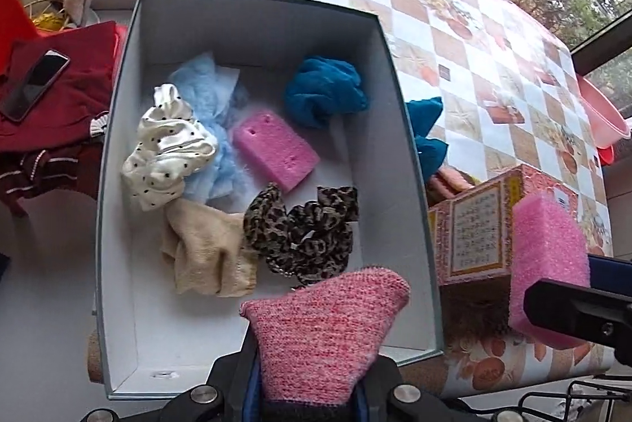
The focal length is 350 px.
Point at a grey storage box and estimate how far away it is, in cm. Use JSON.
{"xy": [163, 339], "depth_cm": 24.5}
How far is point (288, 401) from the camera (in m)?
0.078
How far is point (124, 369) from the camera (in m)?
0.185
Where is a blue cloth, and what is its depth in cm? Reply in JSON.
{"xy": [323, 89], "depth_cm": 26.7}
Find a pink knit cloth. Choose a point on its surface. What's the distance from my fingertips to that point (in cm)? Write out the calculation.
Where the fingertips would meet: at (302, 331), depth ≈ 13.1 cm
Pink knit cloth: at (319, 336), depth ≈ 8.8 cm
Forward = object depth − fingertip depth = 8.8 − 13.1 = -4.3 cm
Right of the fingertips ≈ 0.5 cm
Down from the fingertips ≈ -1.0 cm
Total distance = √(forward² + right² + down²) = √((-4.3)² + 0.5² + (-1.0)²) = 4.4 cm
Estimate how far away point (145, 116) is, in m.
0.196
